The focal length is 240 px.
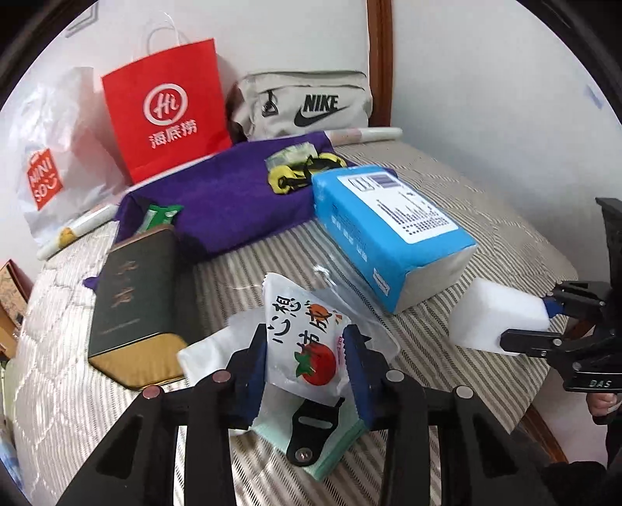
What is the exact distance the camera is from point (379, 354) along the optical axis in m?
0.089

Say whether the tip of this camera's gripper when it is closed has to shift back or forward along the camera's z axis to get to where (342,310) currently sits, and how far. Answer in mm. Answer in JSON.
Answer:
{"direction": "forward", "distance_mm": 57}

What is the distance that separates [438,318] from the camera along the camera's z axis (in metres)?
0.183

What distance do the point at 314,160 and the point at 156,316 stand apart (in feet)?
0.836

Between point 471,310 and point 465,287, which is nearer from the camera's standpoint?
point 471,310

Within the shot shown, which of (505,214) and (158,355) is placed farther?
(505,214)

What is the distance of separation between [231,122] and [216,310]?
0.428 m

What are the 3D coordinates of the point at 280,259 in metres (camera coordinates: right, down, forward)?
(-0.027, -0.010, 0.238)

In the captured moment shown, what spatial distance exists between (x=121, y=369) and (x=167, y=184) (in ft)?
1.048

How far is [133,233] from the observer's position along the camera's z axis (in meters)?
0.244

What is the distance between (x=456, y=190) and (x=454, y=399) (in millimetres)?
401

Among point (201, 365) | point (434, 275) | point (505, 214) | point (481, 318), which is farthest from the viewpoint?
point (505, 214)

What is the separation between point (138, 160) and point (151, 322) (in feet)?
1.365

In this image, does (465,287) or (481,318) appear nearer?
(481,318)

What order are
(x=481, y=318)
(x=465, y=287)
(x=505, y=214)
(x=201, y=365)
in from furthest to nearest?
(x=505, y=214)
(x=465, y=287)
(x=481, y=318)
(x=201, y=365)

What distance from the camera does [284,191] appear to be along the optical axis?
29.2cm

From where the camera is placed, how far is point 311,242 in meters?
0.254

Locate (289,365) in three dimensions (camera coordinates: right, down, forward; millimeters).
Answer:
(-9, 46, 108)

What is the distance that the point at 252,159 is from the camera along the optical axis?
1.221ft

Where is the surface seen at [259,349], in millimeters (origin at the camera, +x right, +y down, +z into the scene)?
(-20, 33, 95)

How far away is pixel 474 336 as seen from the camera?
140 millimetres

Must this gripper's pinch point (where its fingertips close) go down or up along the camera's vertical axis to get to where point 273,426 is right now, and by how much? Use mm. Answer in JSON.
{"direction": "down", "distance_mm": 54}

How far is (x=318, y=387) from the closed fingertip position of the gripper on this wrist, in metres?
0.033

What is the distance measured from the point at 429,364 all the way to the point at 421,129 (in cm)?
68.3

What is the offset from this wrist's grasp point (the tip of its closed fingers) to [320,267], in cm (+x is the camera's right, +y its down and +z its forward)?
(1.3, -3.7, 9.8)

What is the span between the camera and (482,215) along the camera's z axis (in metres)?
0.295

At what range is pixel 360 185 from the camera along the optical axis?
0.216 meters
